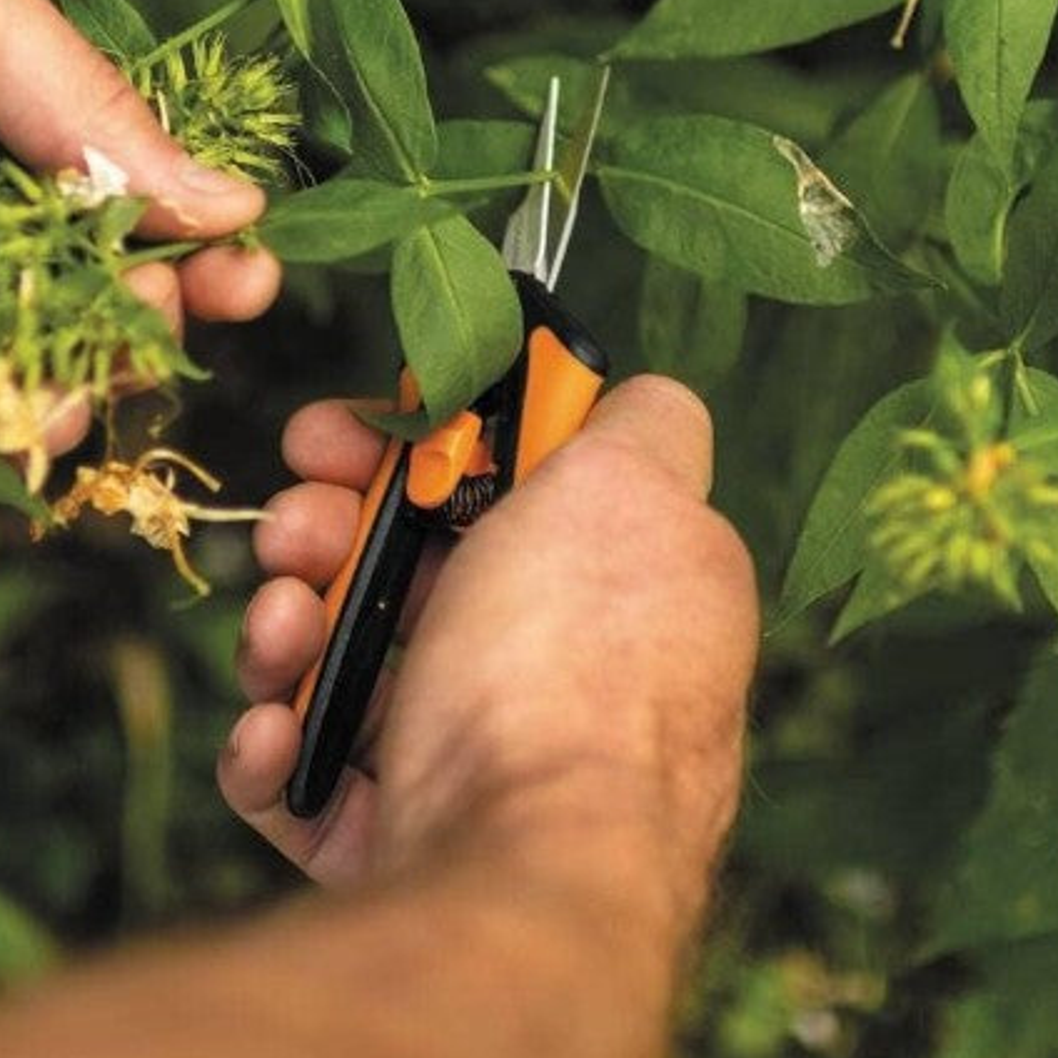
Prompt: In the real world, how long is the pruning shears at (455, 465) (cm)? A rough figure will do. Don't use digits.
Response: sixteen centimetres

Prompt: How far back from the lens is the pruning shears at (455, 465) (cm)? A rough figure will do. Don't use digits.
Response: sixty-seven centimetres

